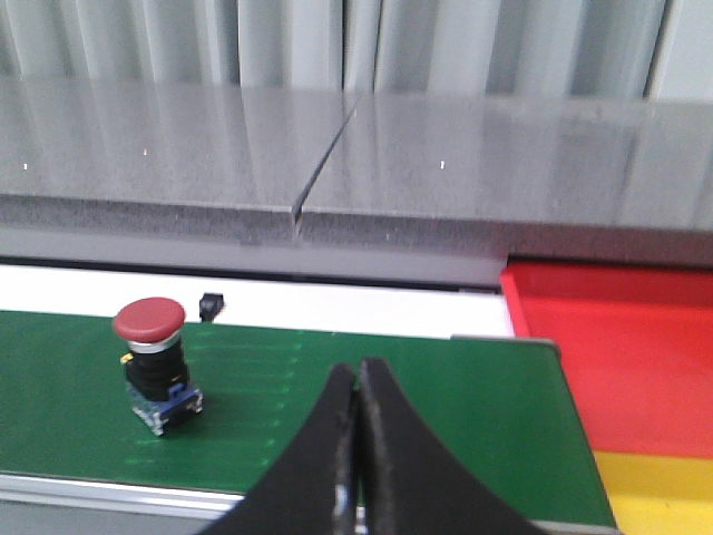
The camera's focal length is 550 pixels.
Input: Which is nearer to the camera, would you say: the yellow tray @ (x=662, y=490) or the red tray @ (x=624, y=357)?
A: the yellow tray
B: the red tray
Output: A
Input: how far away is the red button @ (x=154, y=361) from the camera in this shot
A: 30 centimetres
B: 55 centimetres
C: 99 centimetres
Output: A
Input: What's the 3D distance the yellow tray @ (x=662, y=490) to the red button @ (x=154, y=361)?
A: 33 centimetres
B: 22 centimetres
C: 14 centimetres
Output: A
